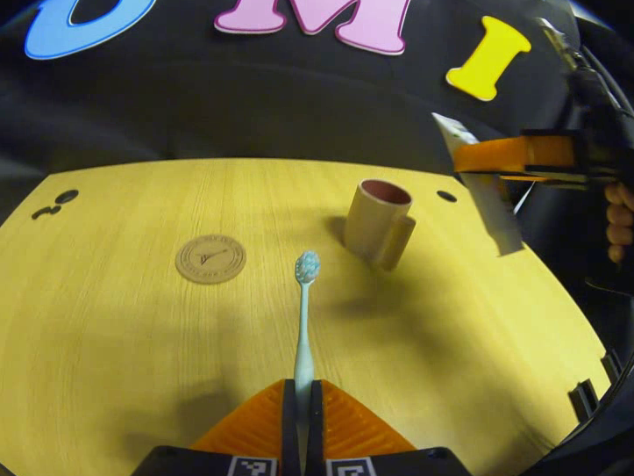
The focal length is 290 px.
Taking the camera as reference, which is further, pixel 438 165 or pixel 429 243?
pixel 438 165

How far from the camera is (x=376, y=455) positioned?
0.060 m

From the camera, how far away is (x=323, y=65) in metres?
0.421

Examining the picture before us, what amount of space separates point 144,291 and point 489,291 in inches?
18.30

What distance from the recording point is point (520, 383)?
22.9 centimetres

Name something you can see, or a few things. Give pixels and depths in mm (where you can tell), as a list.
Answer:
- round coaster (210,258): 316 mm
- toothbrush (302,327)
- wooden desktop (97,362): 172 mm
- cup (379,222): 338 mm

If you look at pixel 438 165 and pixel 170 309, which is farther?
pixel 438 165

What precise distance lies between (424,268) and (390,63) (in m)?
0.440

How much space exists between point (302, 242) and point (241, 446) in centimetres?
31.9

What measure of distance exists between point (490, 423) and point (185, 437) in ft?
0.954

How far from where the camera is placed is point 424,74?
0.462 metres

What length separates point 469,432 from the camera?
0.179m

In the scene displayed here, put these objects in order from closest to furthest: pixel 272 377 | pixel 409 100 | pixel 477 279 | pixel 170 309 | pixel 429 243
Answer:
pixel 272 377
pixel 170 309
pixel 477 279
pixel 429 243
pixel 409 100

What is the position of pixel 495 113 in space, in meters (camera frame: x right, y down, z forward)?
(0.437, -0.359, 0.528)

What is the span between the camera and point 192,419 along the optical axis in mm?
161

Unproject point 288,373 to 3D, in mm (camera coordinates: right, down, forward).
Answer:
(-24, 133, 217)

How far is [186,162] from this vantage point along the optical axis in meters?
0.516

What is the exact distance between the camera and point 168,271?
285mm
